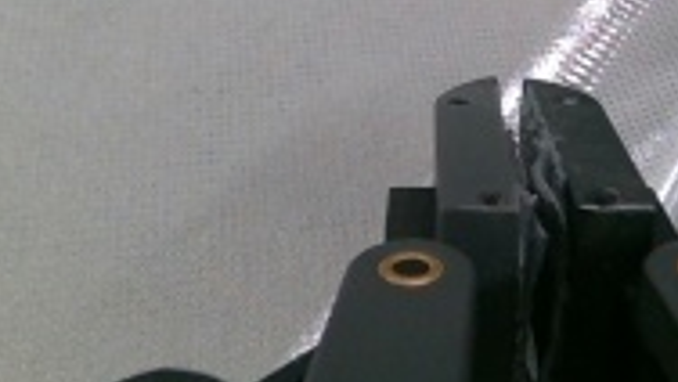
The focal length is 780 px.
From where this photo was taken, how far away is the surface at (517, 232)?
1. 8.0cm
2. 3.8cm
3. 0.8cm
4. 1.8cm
1
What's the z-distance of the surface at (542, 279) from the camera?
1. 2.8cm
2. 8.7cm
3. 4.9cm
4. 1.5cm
2
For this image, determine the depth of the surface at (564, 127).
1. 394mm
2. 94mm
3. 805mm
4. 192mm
2
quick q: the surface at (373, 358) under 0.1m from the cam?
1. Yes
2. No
1
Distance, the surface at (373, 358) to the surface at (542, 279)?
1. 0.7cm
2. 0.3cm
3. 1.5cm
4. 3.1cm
4
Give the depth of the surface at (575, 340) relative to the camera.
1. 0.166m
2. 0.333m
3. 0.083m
3
